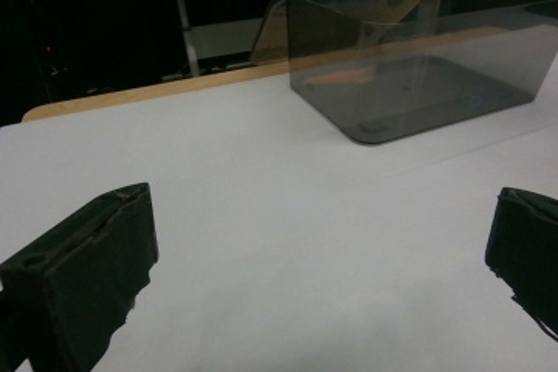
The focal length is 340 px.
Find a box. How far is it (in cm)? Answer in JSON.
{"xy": [406, 65], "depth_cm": 25.7}
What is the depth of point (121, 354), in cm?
15.9
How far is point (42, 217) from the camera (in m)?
0.24
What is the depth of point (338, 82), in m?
0.29
